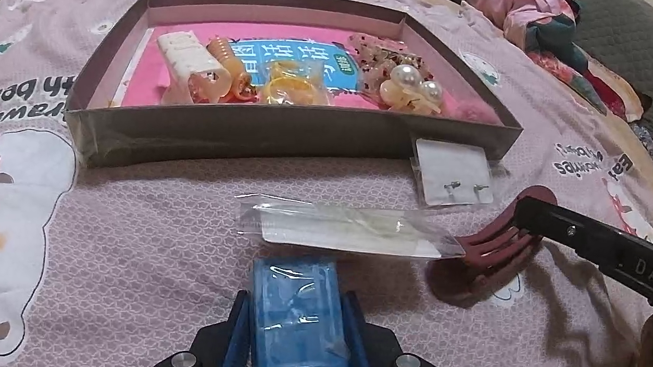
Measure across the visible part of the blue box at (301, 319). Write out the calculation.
Actual span ≈ 2.7 cm
Edges: (254, 319), (342, 319)
Apparent span = 342 - 254 = 88 px
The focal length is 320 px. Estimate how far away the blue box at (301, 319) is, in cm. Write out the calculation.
Distance from the camera = focal length · actual span / apparent span = 320 · 2.7 / 88 = 9.8 cm
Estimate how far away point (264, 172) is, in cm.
16.5
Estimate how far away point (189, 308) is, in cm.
11.3
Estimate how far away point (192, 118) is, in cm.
14.2
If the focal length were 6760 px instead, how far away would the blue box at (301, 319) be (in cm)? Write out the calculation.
Distance from the camera = focal length · actual span / apparent span = 6760 · 2.7 / 88 = 207.4 cm
